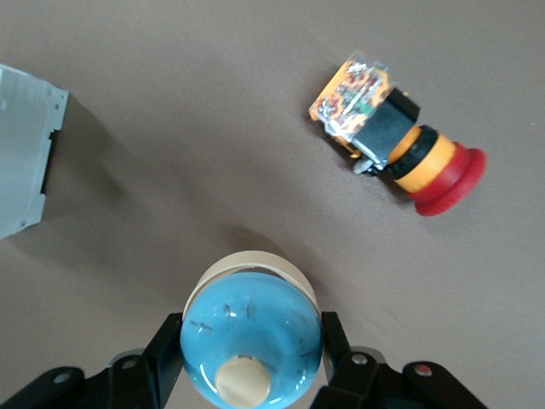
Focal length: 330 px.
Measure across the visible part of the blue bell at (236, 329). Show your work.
Physical size ≈ 5.5 cm
Endpoints: (181, 329), (321, 329)
Apparent size = 321 − 181 = 140 px
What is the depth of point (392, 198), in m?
0.17
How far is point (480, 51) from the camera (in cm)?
16.0
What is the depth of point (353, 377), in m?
0.10
